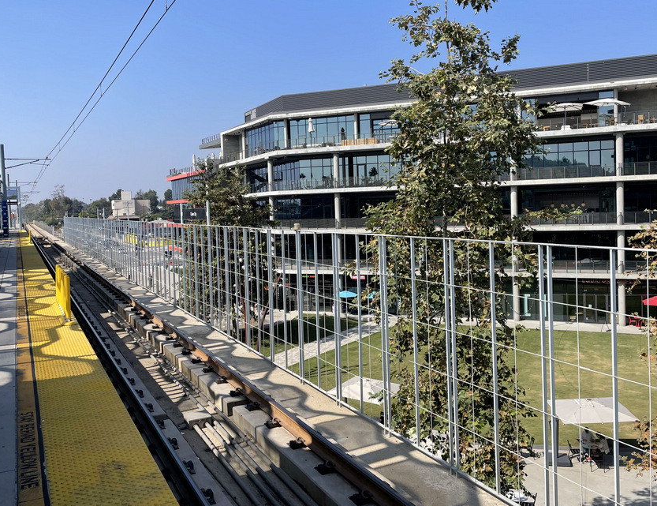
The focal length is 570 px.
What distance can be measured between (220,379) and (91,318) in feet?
27.2

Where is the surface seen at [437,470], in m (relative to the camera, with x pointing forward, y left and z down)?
(4.92, -0.95, 1.88)

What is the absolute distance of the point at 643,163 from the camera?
3306 cm

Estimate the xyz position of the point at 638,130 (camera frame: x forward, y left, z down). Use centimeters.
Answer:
(3353, -1900, -749)

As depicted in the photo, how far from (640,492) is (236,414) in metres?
11.8

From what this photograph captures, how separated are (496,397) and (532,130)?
6242 mm

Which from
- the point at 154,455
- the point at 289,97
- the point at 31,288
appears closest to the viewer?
the point at 154,455

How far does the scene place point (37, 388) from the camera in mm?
7537

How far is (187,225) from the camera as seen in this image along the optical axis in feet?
38.3

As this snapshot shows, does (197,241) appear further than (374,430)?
Yes

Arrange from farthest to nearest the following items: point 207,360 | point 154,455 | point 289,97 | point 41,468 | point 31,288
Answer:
point 289,97
point 31,288
point 207,360
point 154,455
point 41,468

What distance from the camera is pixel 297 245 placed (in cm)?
683

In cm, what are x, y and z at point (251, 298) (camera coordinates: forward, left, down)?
(885, 118, 70)

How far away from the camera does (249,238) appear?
8.56m

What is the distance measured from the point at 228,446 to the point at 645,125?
34.8m

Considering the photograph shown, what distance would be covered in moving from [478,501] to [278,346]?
4.31 metres

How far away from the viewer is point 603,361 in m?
3.80

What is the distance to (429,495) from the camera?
452cm

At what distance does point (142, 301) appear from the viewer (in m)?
15.0

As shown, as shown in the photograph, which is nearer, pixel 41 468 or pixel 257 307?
pixel 41 468

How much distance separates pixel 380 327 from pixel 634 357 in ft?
8.22

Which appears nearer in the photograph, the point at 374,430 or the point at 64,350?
the point at 374,430

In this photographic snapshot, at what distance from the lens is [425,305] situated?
6.07 meters
